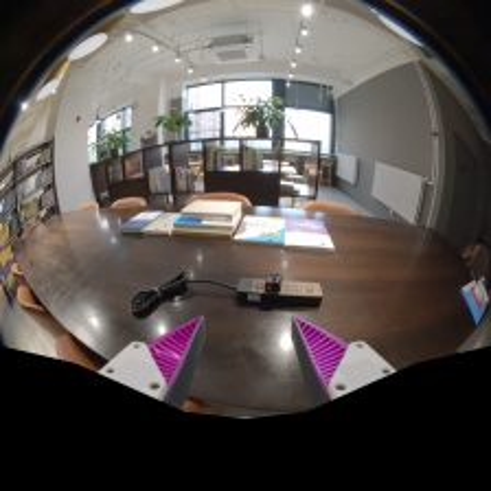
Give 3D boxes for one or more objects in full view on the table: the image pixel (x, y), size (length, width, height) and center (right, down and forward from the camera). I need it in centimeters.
power strip: [250, 290], [21.4, 5.4, 3.6], [8.6, 12.2, 47.0] cm

